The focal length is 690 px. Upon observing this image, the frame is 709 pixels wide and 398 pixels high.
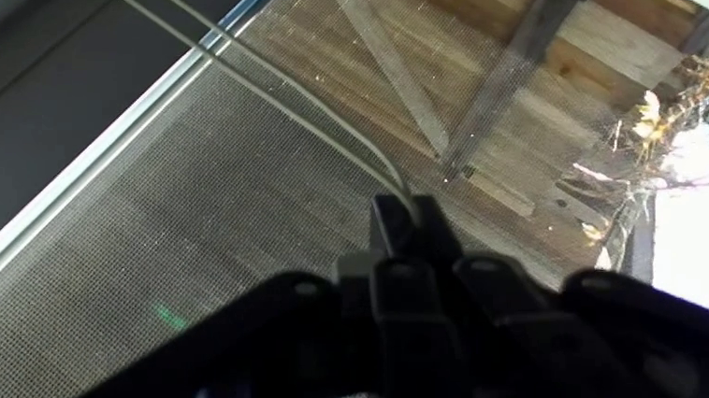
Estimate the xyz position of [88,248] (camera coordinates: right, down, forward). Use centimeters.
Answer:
(-10.1, 1.9, 25.2)

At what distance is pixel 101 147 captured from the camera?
253 mm

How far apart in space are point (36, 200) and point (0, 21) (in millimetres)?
69

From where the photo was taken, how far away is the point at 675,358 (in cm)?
11.4

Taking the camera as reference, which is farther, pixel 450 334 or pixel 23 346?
pixel 23 346

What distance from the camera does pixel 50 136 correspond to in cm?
24.1

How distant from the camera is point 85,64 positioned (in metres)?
0.255

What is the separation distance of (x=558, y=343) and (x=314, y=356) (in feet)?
0.132

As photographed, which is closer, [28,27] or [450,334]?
[450,334]

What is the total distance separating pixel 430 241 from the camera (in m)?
0.145

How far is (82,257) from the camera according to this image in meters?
0.251

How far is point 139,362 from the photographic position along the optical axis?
0.326 feet

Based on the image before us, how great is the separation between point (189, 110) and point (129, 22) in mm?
44

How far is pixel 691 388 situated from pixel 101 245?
0.205 m

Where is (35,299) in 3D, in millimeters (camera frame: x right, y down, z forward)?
(-115, 36, 239)

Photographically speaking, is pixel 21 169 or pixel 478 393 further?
pixel 21 169

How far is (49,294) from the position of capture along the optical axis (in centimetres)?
24.2

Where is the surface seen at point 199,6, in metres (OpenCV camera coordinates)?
(-0.066, -0.082, 0.283)

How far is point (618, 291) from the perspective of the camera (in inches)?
4.95

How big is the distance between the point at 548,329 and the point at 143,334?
18.2cm

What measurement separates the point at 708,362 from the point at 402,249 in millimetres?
54
